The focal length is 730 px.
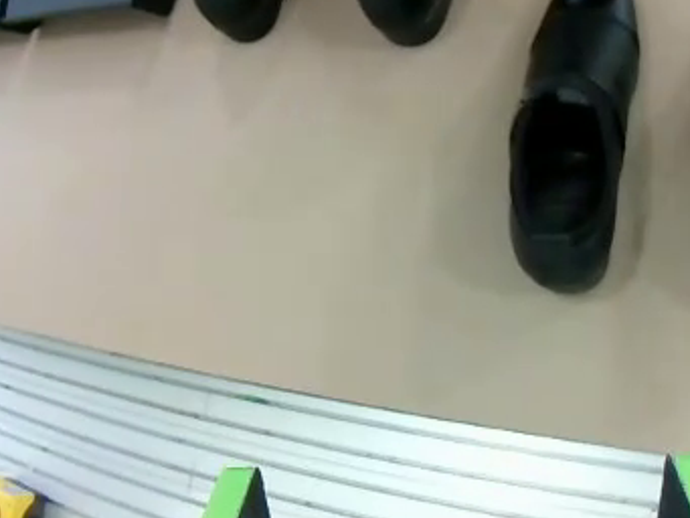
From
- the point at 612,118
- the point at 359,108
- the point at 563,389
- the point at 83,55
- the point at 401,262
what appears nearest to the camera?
the point at 612,118

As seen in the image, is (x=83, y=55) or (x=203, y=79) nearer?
(x=203, y=79)

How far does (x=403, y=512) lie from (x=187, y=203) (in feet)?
1.144

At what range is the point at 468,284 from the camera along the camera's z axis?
54.7 cm

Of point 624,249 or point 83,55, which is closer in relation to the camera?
point 624,249

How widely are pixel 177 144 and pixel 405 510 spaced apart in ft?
1.336

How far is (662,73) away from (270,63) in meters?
0.352

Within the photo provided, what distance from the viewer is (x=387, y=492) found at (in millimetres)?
669

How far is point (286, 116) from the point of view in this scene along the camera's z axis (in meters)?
0.650

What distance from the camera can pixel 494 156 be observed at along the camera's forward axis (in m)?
0.562

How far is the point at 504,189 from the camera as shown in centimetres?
55.3

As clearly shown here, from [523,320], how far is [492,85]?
0.194 m

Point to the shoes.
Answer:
[575, 134]

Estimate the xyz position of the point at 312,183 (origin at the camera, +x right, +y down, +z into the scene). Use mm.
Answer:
(-28, -64, 622)

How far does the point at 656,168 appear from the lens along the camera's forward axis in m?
0.509

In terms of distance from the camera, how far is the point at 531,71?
494mm

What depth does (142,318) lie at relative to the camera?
66.1cm

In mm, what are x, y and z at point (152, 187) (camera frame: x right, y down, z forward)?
(-186, -69, 693)
